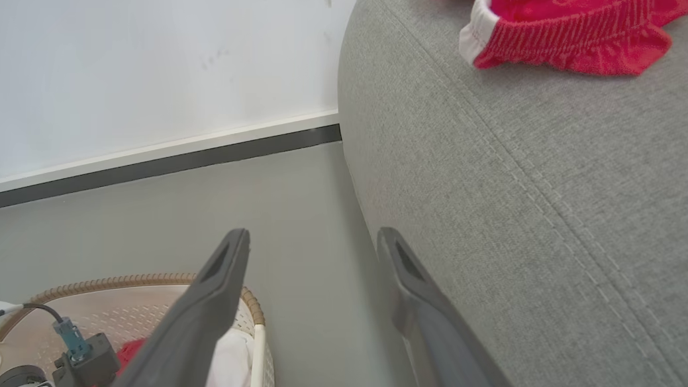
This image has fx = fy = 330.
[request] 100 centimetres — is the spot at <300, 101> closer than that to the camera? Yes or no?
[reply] Yes
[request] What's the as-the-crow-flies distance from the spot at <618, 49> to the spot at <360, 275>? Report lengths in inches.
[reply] About 14.7 inches
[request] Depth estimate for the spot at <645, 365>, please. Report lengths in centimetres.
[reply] About 9.5 centimetres
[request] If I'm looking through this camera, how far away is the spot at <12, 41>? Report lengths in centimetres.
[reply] About 42.9 centimetres
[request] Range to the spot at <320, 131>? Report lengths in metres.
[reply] About 0.612 metres
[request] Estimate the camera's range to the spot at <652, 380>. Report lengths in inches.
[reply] About 3.6 inches
